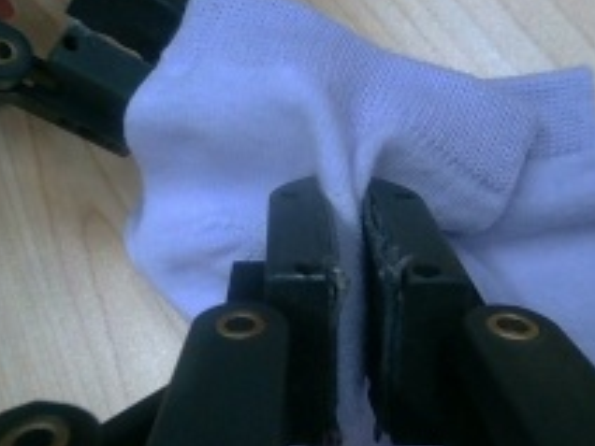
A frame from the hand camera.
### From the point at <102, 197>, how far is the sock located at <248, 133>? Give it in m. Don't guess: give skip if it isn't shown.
Roughly 0.065 m

